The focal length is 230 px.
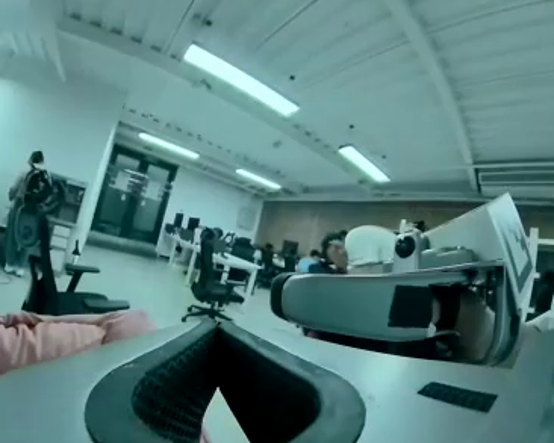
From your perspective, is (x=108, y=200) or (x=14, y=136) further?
(x=108, y=200)

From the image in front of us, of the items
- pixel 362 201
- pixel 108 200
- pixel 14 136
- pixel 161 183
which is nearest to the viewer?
pixel 14 136

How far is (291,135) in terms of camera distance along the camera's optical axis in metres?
3.243

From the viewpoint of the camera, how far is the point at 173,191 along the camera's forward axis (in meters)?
4.264

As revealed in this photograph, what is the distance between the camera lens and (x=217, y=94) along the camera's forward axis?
7.783ft

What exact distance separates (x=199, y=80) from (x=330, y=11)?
5.121ft

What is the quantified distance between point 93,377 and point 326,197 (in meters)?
5.372

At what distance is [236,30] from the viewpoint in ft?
5.490

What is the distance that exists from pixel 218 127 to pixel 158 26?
213.6cm

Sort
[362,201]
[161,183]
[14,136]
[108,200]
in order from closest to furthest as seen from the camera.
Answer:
[14,136] < [108,200] < [161,183] < [362,201]

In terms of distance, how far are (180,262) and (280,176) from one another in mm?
2982

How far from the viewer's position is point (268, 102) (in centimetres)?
214.2

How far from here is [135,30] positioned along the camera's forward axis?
5.165 ft

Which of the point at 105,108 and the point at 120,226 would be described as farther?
the point at 120,226

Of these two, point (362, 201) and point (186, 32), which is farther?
point (362, 201)

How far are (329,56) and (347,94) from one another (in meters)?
0.587

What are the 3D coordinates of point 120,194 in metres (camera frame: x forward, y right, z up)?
(3.832, -3.109, 0.536)

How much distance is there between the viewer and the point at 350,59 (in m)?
1.901

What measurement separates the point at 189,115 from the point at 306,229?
3437 millimetres

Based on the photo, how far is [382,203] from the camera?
4878 mm

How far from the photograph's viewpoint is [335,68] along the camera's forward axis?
205.6 cm

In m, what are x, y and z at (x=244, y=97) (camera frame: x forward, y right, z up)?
(2.613, -0.347, 1.553)

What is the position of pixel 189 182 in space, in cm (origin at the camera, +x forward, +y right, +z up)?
(446.6, -179.1, 82.9)
